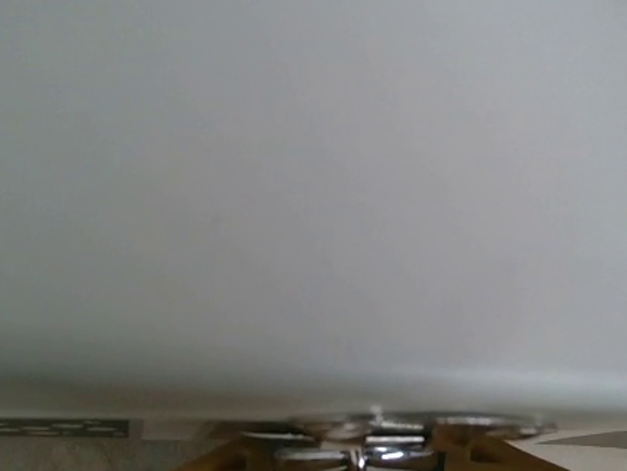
(1) the white box at pixel 329,164 or the point at 561,455 nearer to camera
Answer in JSON.
Solution: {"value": "white box at pixel 329,164"}
(2) Less than 9 centimeters between the lens and the point at 534,338? Answer in JSON.
Solution: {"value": true}
(3) Does the camera see the point at 174,9 at a greater distance than the point at 165,461? Answer in JSON.
Solution: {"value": false}
(4) Quick check: how far is the point at 174,9 from the point at 534,338, in centimeters? Round it. Answer in JSON.
Solution: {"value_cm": 4}
(5) What is the true 3D distance from the white box at pixel 329,164 to the point at 561,455, in centimeters? Round it. Answer in JSON.
Solution: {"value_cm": 12}
